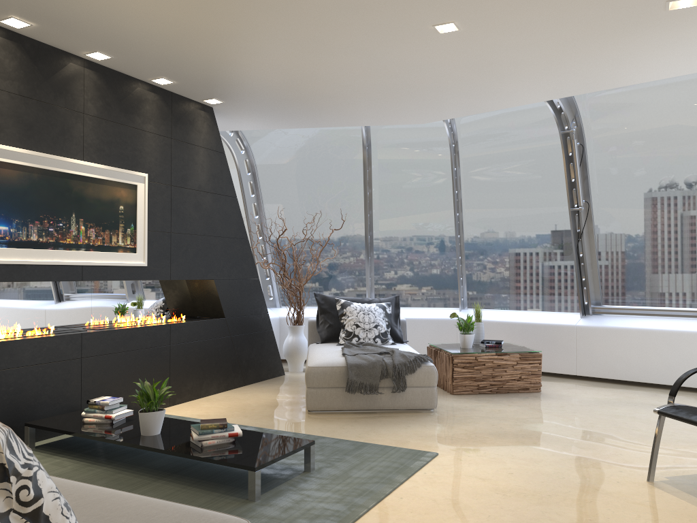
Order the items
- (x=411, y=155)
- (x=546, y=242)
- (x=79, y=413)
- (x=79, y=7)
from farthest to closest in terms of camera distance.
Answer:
(x=411, y=155) → (x=546, y=242) → (x=79, y=413) → (x=79, y=7)

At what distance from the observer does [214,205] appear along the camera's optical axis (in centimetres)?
611

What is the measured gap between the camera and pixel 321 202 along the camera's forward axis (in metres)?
8.27

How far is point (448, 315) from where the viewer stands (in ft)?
26.3

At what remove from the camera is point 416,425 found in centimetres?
485

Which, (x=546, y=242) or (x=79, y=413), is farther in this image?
(x=546, y=242)

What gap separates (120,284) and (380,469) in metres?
3.08

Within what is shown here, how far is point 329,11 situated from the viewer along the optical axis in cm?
387

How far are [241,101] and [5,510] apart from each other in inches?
196

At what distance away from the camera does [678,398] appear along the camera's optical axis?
5887mm

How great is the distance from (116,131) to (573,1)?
11.8 ft

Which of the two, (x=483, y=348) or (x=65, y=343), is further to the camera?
(x=483, y=348)

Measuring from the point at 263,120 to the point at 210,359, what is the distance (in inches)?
103

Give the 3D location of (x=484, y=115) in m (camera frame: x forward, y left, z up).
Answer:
(7.26, -1.63, 1.76)

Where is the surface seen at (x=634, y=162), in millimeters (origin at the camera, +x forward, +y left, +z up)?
(6587, -3116, 1081)

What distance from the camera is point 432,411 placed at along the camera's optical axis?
17.4 feet

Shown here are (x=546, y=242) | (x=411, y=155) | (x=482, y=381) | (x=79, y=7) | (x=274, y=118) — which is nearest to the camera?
(x=79, y=7)

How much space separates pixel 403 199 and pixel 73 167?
4535 millimetres

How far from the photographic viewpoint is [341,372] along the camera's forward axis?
17.2ft

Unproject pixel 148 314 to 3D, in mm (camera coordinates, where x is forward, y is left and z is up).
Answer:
(5792, 1924, -513)

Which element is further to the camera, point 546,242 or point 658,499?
point 546,242

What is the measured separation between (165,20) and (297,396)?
361 cm

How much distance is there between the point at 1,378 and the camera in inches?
161
